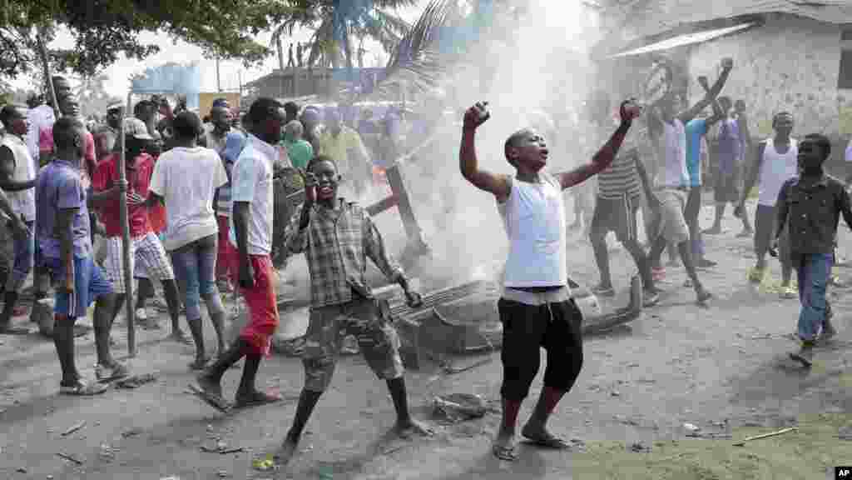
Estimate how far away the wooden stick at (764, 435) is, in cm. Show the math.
Edge pixels: (732, 444), (795, 427)
Actual size: about 35.7 cm
Apparent size = sqrt((795 - 732)^2 + (444 - 427)^2) = 65 px
Focal length: about 790 px
Depth = focal length * actual size / apparent size = 790 * 35.7 / 65 = 433.9 cm
